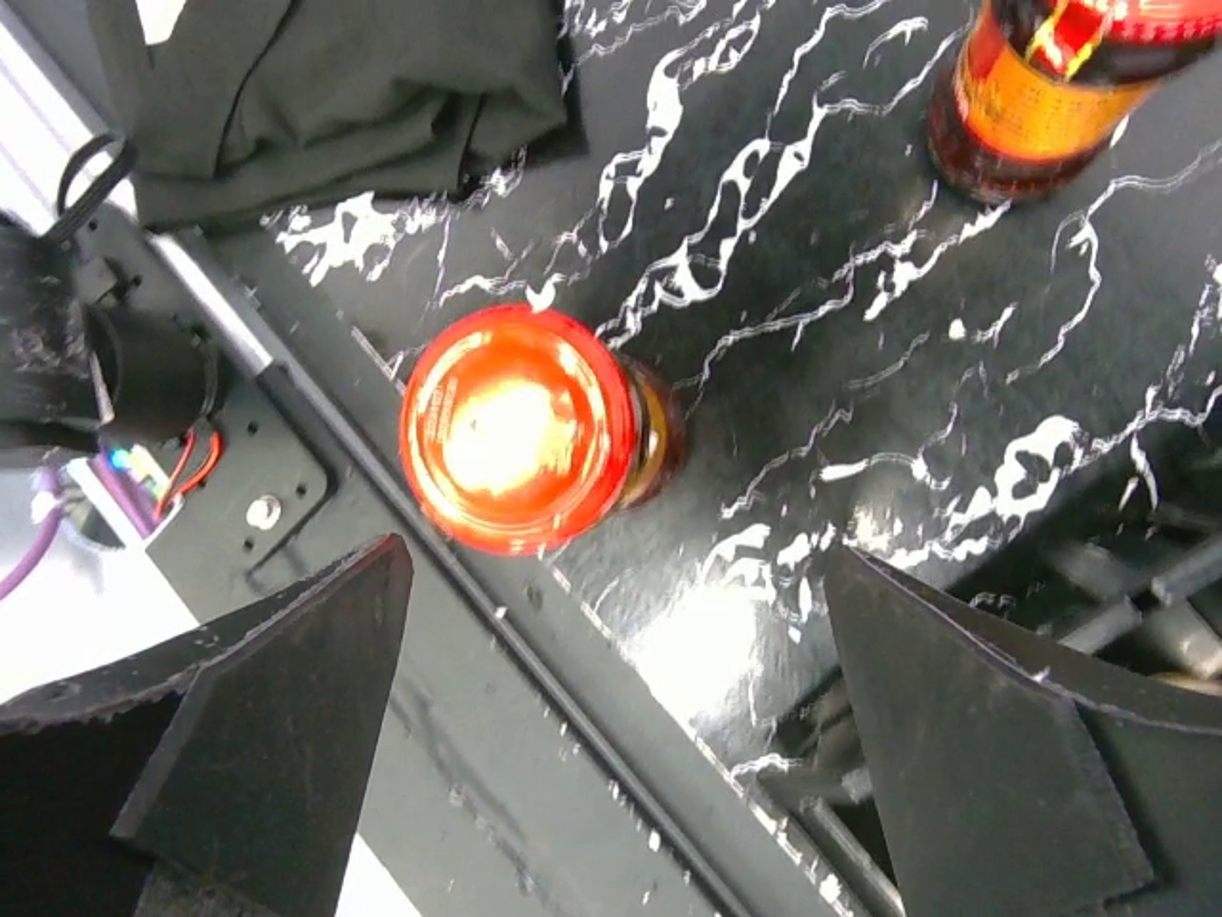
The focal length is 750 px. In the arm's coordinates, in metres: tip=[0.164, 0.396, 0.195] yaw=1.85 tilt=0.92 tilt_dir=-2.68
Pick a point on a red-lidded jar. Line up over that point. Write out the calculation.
Red-lidded jar: pixel (537, 430)
Where the gripper would land: (711, 524)
Error right in the image ≈ -0.029 m
Error up in the image ≈ 0.030 m
Image right, in the arm's axes = (cos(yaw), sin(yaw)) = (cos(1.85), sin(1.85)) = (-0.276, 0.961)
Image up, in the arm's axes = (-sin(yaw), cos(yaw)) = (-0.961, -0.276)
Move = error right × image right + error up × image up = -0.029 × (-0.276, 0.961) + 0.030 × (-0.961, -0.276) = (-0.021, -0.036) m
Target = tip + move = (0.164, 0.396) + (-0.021, -0.036) = (0.143, 0.360) m
Length of the move = √((-0.021)² + (-0.036)²) = 0.042 m
Lined up before moving (within 0.02 m)? 0.042 ≥ 0.02, so no
